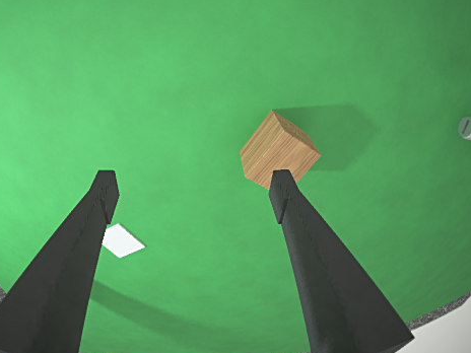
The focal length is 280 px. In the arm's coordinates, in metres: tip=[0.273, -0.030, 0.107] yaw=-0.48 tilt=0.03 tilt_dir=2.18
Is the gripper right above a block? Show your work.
Block: pixel (277, 150)
Where the gripper would land: (198, 94)
Gap right in the picture ≈ 0.068 m
Gap up in the picture ≈ -0.032 m
Picture right, in the arm's axes = (cos(yaw), sin(yaw)) = (cos(-0.48), sin(-0.48)) = (0.887, -0.462)
Picture up, in the arm's axes = (-sin(yaw), cos(yaw)) = (0.462, 0.887)
Move = gap right · picture right + gap up · picture up = 0.068 · (0.887, -0.462) + (-0.032) · (0.462, 0.887) = (0.046, -0.060) m
Goal = tip + move = (0.273, -0.030) + (0.046, -0.060) = (0.319, -0.090) m
Length of the move = √(0.046² + (-0.060)²) = 0.076 m
Lined up (within 0.02 m)? 0.076 ≥ 0.02, so no
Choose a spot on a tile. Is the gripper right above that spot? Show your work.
Tile: pixel (121, 240)
Where the gripper would land: (198, 94)
Gap right in the picture ≈ -0.105 m
Gap up in the picture ≈ -0.203 m
Picture right, in the arm's axes = (cos(yaw), sin(yaw)) = (cos(-0.48), sin(-0.48)) = (0.887, -0.462)
Picture up, in the arm's axes = (-sin(yaw), cos(yaw)) = (0.462, 0.887)
Move = gap right · picture right + gap up · picture up = -0.105 · (0.887, -0.462) + (-0.203) · (0.462, 0.887) = (-0.187, -0.132) m
Goal = tip + move = (0.273, -0.030) + (-0.187, -0.132) = (0.086, -0.162) m
Length of the move = √((-0.187)² + (-0.132)²) = 0.229 m
Lined up (within 0.02 m)? 0.229 ≥ 0.02, so no
